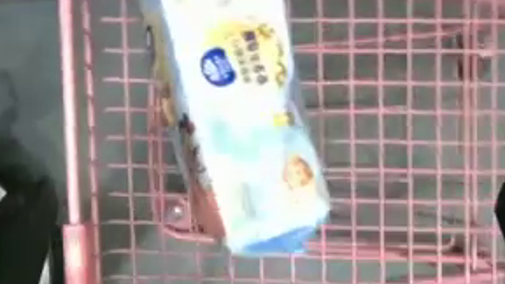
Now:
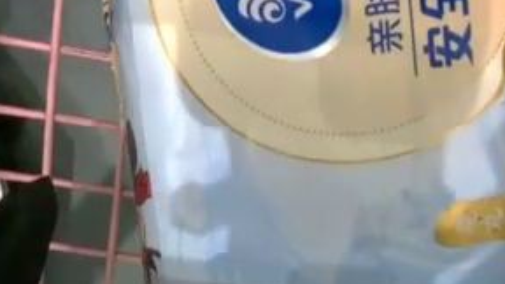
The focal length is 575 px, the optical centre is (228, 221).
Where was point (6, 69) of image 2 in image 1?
[18, 153]
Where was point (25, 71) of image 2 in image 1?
[31, 151]
